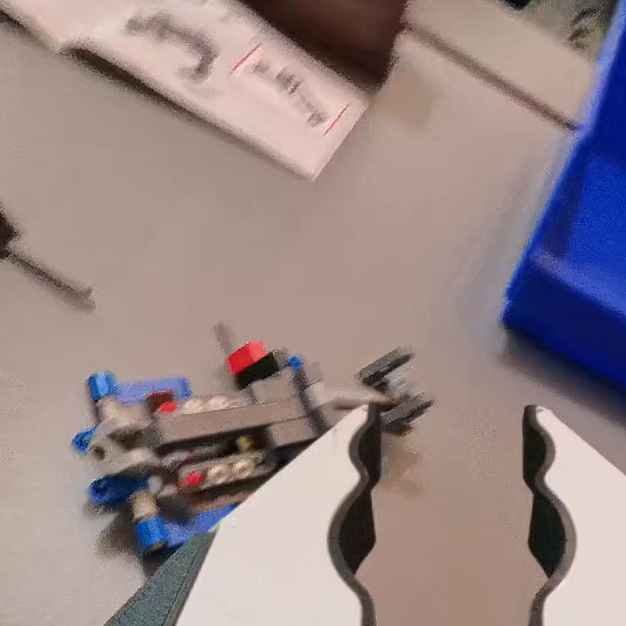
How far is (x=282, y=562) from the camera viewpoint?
0.275 ft

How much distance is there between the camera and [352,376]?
0.267 m

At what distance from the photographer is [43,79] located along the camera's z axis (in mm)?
359

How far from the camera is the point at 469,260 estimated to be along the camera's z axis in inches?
13.75

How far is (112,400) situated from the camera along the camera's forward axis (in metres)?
0.202

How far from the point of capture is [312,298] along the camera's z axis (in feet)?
0.971
